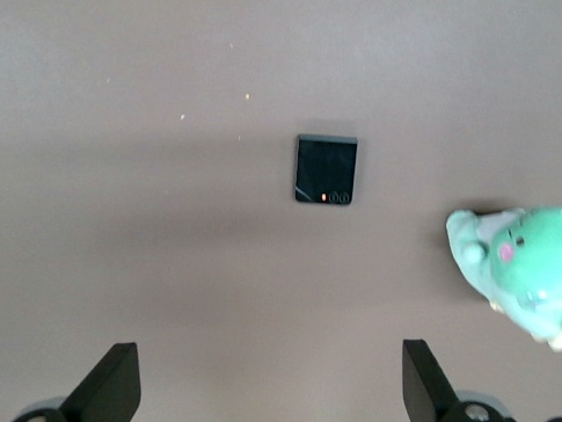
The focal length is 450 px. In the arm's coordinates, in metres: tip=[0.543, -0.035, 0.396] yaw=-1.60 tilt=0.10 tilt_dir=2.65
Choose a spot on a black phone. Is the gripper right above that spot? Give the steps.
Black phone: pixel (325, 169)
Going straight down, the gripper lands at: (302, 170)
Error right in the image: about 0.028 m
Error up in the image: about 0.000 m
Image right, in the arm's axes = (cos(yaw), sin(yaw)) = (cos(-1.60), sin(-1.60)) = (-0.029, -1.000)
Image up, in the arm's axes = (-sin(yaw), cos(yaw)) = (1.000, -0.029)
Move = error right * image right + error up * image up = 0.028 * (-0.029, -1.000) + 0.000 * (1.000, -0.029) = (-0.001, -0.028) m
Goal = tip + move = (0.543, -0.035) + (-0.001, -0.028) = (0.542, -0.063) m
Length of the move = sqrt((-0.001)^2 + (-0.028)^2) = 0.028 m
Lined up (within 0.02 m)? 0.028 >= 0.02, so no
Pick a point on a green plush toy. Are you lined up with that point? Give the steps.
Green plush toy: pixel (535, 271)
Going straight down, the gripper lands at: (302, 170)
Error right in the image: about 0.215 m
Error up in the image: about -0.070 m
Image right, in the arm's axes = (cos(yaw), sin(yaw)) = (cos(-1.60), sin(-1.60)) = (-0.029, -1.000)
Image up, in the arm's axes = (-sin(yaw), cos(yaw)) = (1.000, -0.029)
Move = error right * image right + error up * image up = 0.215 * (-0.029, -1.000) + (-0.070) * (1.000, -0.029) = (-0.076, -0.213) m
Goal = tip + move = (0.543, -0.035) + (-0.076, -0.213) = (0.467, -0.248) m
Length of the move = sqrt((-0.076)^2 + (-0.213)^2) = 0.226 m
Lined up (within 0.02 m)? 0.226 >= 0.02, so no
